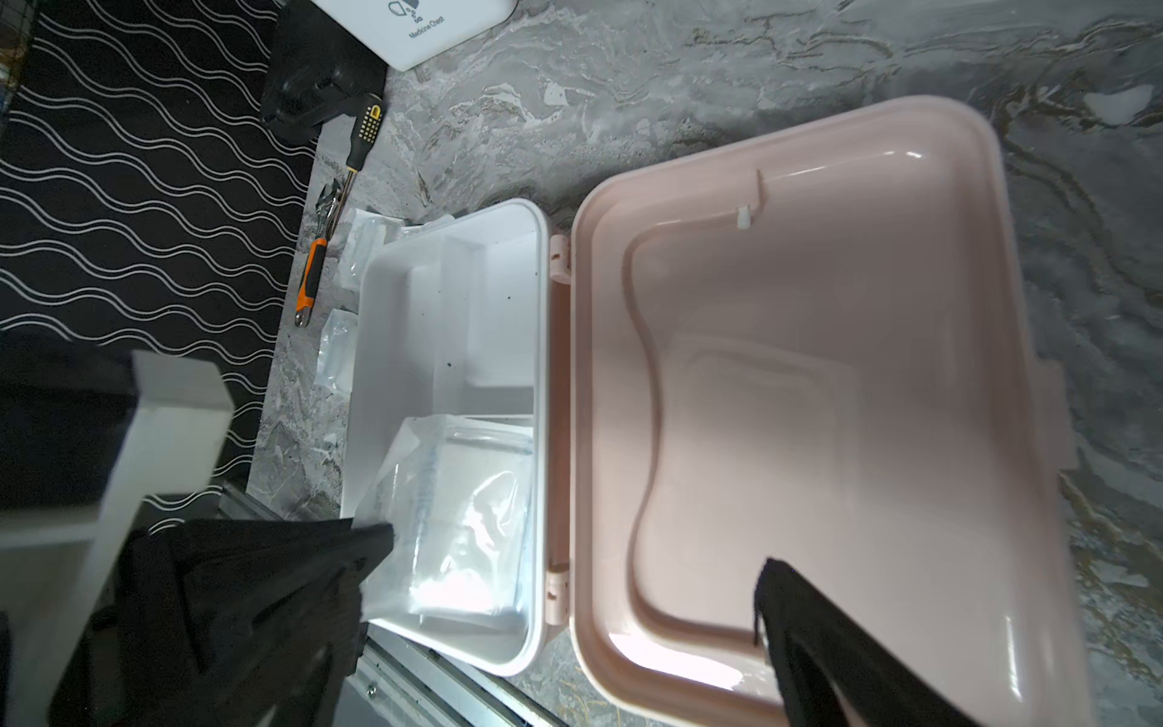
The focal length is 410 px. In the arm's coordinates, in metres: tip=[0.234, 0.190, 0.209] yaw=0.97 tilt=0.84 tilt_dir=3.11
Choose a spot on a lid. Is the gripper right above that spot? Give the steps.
Lid: at (818, 402)
Spot straight below the gripper: (686, 524)
Error right in the picture ≈ 0.056 m
Error up in the picture ≈ 0.049 m
Picture right, in the arm's axes = (cos(yaw), sin(yaw)) = (cos(0.97), sin(0.97)) = (0.565, 0.825)
Picture up, in the arm's axes = (-sin(yaw), cos(yaw)) = (-0.825, 0.565)
Move = error right × picture right + error up × picture up = 0.056 × (0.565, 0.825) + 0.049 × (-0.825, 0.565) = (-0.009, 0.074) m
Target = tip + move = (0.234, 0.190) + (-0.009, 0.074) = (0.225, 0.264) m
Length of the move = √((-0.009)² + 0.074²) = 0.075 m
Lined up (within 0.02 m)? 0.075 ≥ 0.02, so no
